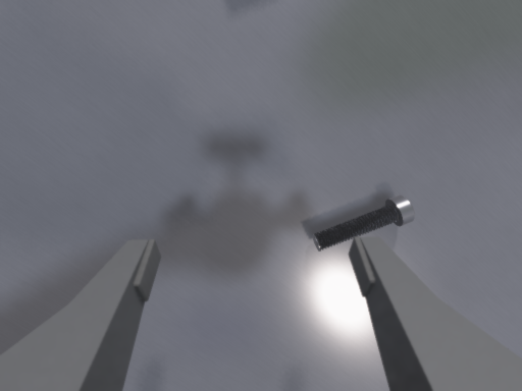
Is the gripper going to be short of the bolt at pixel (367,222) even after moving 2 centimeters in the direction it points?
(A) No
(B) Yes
B
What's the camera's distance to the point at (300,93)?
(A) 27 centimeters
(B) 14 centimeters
B
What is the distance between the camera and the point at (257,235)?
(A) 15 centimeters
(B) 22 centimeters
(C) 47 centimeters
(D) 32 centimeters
A
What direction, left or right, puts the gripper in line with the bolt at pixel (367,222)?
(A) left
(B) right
B
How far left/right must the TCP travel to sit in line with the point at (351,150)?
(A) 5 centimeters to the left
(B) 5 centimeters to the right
B
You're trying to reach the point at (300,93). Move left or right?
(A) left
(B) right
B
